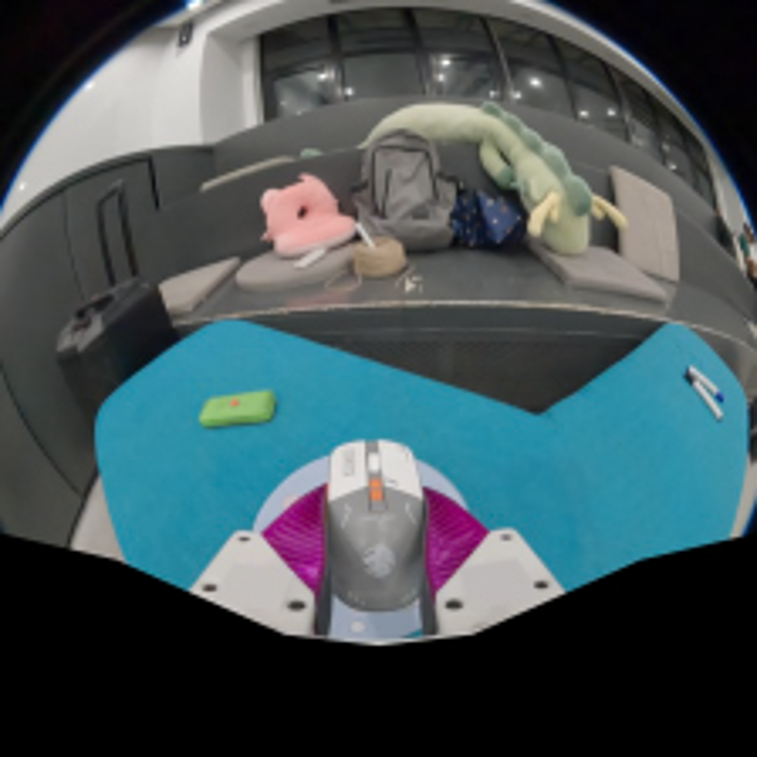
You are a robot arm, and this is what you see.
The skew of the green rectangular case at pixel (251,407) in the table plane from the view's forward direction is 88°.
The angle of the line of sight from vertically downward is 52°.
